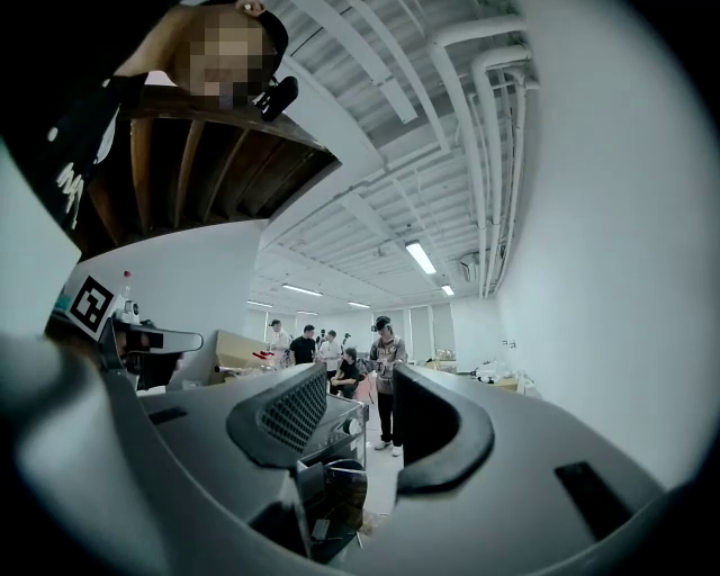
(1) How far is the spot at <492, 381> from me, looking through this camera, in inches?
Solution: 79.5 in
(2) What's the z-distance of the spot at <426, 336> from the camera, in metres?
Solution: 4.650 m
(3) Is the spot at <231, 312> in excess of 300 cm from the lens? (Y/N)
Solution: N
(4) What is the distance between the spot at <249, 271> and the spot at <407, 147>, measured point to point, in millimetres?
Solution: 1911 mm
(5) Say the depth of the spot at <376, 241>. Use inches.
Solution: 102.1 in
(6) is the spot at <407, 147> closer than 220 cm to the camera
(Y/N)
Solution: Y
